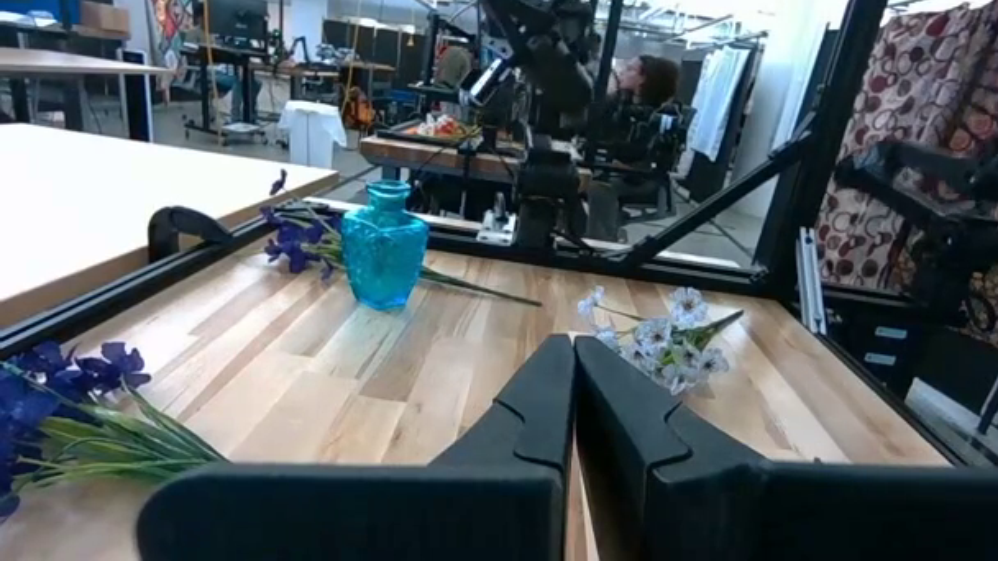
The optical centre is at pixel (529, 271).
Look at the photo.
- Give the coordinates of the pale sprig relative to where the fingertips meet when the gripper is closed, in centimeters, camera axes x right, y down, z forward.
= (10.7, 3.6, 34.0)
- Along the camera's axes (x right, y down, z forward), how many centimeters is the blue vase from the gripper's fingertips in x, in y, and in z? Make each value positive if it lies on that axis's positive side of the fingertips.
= (-15.0, -4.3, 40.2)
